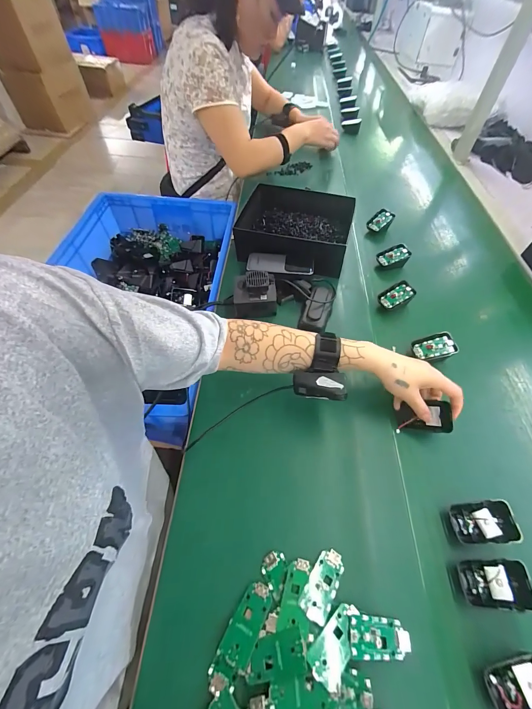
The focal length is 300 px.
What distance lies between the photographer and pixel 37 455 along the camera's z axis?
204 mm

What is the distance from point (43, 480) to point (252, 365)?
0.24 meters

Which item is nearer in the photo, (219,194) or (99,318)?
(99,318)

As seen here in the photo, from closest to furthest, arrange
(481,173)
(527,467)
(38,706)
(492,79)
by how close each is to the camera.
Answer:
(38,706), (527,467), (492,79), (481,173)

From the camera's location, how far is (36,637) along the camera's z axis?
0.675 feet

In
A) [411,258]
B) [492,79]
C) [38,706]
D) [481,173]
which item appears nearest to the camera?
[38,706]

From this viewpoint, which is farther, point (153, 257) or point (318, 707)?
point (153, 257)

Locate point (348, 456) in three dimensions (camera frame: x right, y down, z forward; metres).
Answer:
(0.120, 0.141, 0.425)

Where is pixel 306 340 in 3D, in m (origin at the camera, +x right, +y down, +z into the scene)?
(0.057, -0.022, 0.396)

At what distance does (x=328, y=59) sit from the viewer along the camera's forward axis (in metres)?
1.81

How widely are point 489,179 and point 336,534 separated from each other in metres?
1.22

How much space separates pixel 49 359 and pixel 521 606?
0.50 m

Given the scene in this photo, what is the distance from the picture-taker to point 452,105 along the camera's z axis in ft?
3.46

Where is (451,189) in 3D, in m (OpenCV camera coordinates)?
(0.744, -0.661, 1.071)

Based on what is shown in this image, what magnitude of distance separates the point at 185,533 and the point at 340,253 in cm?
50.9

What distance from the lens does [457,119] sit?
3.568 feet

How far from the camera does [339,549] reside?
0.37 m

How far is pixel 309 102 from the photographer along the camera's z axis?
121.3 cm

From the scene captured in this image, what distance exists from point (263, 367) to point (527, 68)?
4.582ft

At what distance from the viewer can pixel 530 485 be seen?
15.83 inches

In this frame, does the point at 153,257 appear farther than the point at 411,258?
No

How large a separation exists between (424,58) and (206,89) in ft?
5.48

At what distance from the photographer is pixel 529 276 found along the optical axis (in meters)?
0.63
